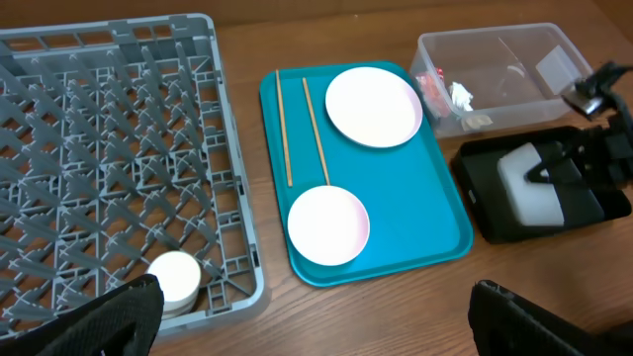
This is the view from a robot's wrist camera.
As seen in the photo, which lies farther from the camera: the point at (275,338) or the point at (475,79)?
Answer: The point at (475,79).
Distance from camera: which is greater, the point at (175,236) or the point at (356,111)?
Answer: The point at (356,111).
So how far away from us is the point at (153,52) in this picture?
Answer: 581 millimetres.
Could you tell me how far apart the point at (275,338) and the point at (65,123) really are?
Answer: 485 millimetres.
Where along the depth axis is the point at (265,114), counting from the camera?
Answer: 577 millimetres.
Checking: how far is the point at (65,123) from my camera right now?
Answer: 528 millimetres.
